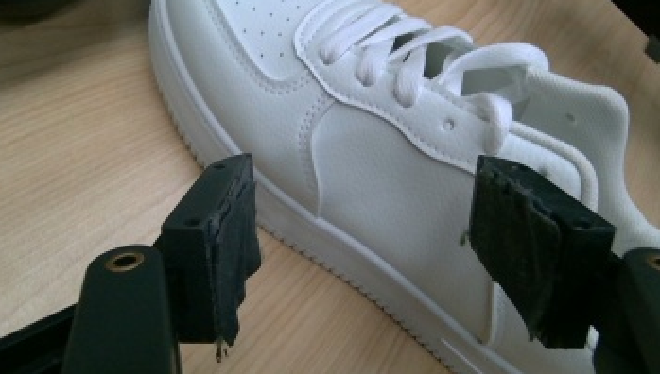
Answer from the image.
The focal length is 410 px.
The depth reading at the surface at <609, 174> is 6.0 in.
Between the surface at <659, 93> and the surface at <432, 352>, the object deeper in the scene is the surface at <659, 93>.
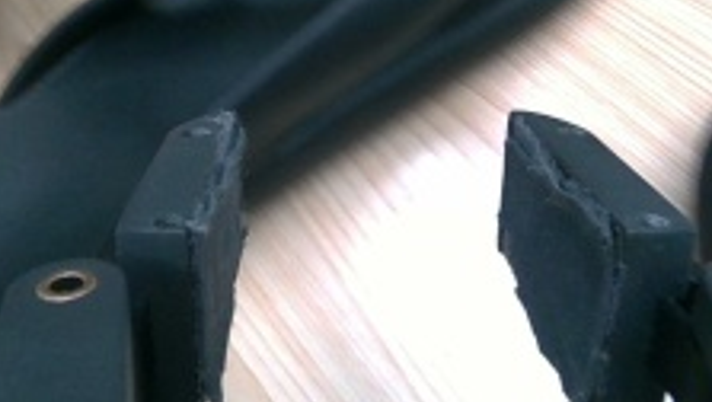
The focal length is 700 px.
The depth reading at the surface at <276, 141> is 7.9 in.
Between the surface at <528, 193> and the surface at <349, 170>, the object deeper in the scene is the surface at <349, 170>.
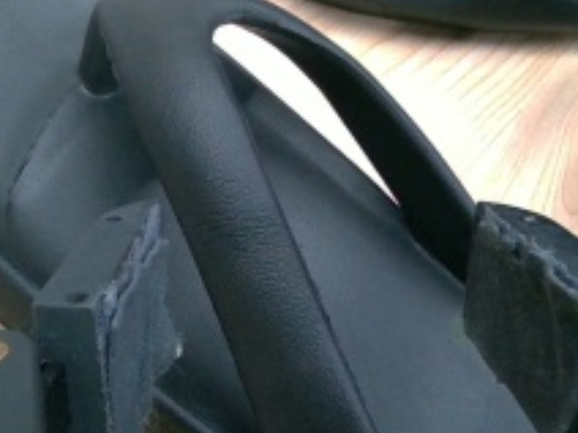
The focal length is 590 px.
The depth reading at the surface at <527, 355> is 3.6 in.
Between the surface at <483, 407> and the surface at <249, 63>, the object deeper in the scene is the surface at <249, 63>.
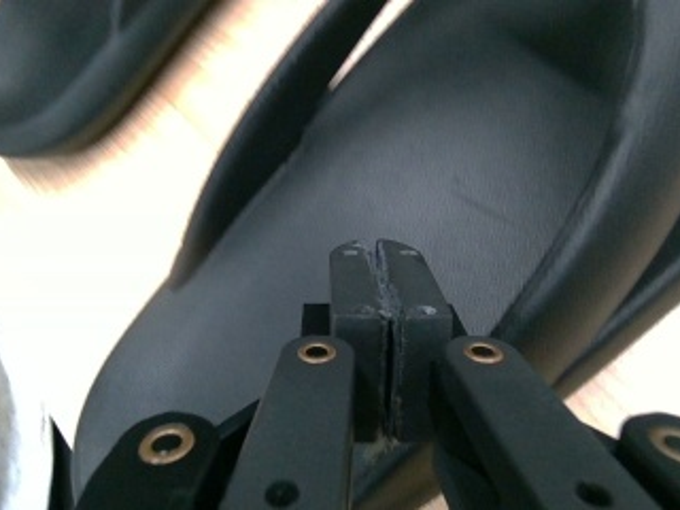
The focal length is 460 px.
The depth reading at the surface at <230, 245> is 6.4 in.
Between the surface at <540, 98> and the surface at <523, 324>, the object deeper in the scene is the surface at <540, 98>.
